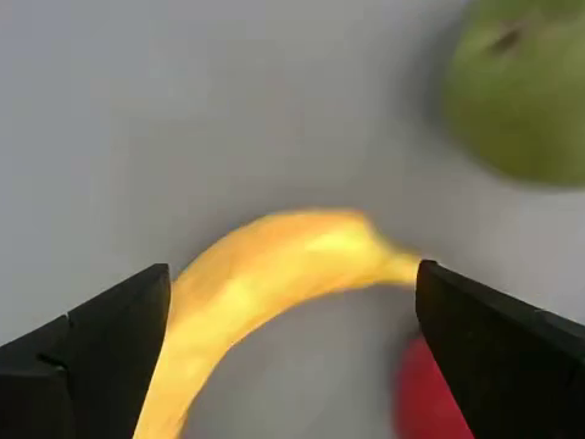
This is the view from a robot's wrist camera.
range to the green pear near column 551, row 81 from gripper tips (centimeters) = 8.6
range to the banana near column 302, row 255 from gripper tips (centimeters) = 3.7
